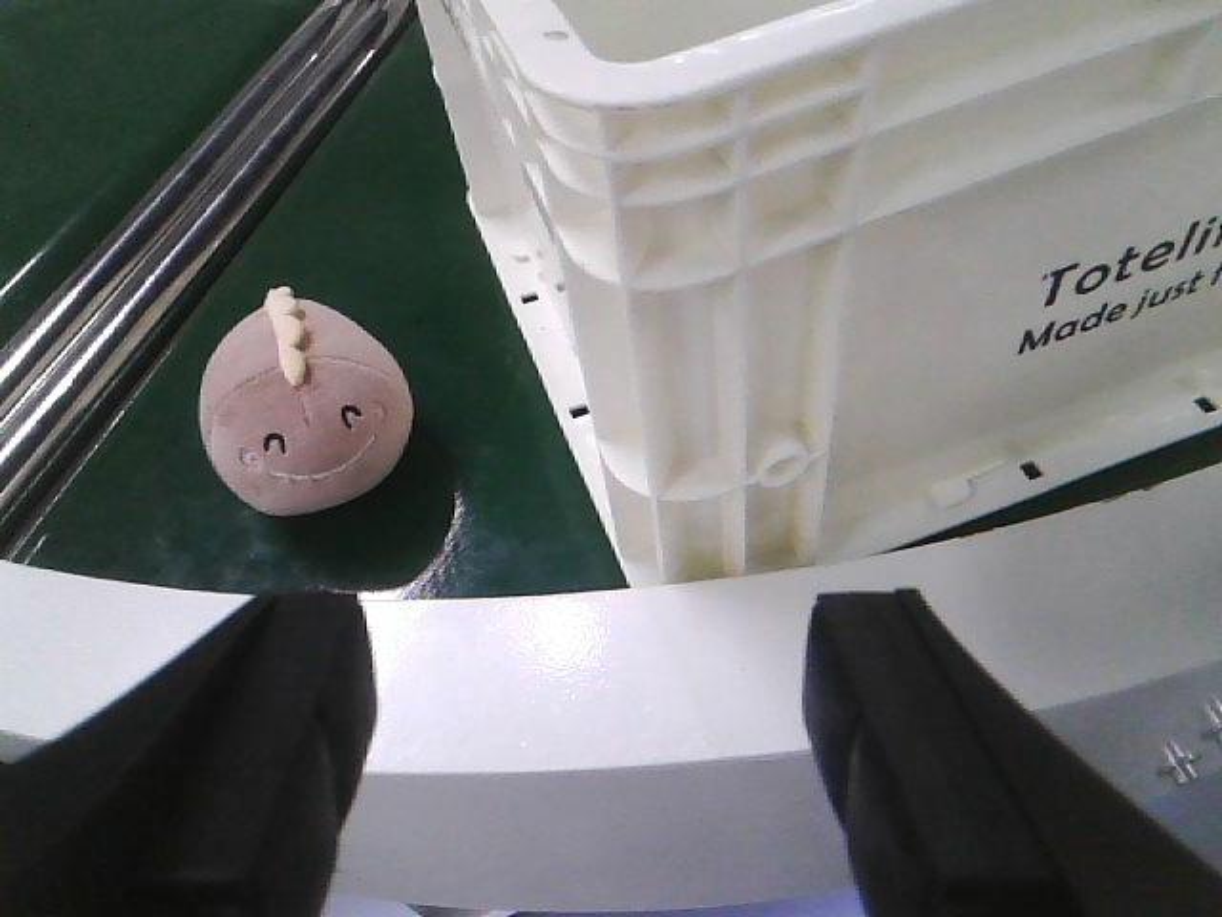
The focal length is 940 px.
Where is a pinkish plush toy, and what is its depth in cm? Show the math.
Position in the image: (302, 415)
Endpoints: (224, 336), (374, 486)
Size in the image = sqrt((374 - 224)^2 + (486 - 336)^2) = 212 px
Physical size ≈ 8.5 cm
Depth = focal length * physical size / size in the image = 940 * 8.5 / 212 = 37.7 cm
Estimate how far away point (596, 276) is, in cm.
22.3
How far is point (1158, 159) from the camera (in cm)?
25.6
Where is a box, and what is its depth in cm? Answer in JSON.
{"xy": [802, 249], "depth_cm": 22.8}
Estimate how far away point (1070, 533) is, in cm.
31.1
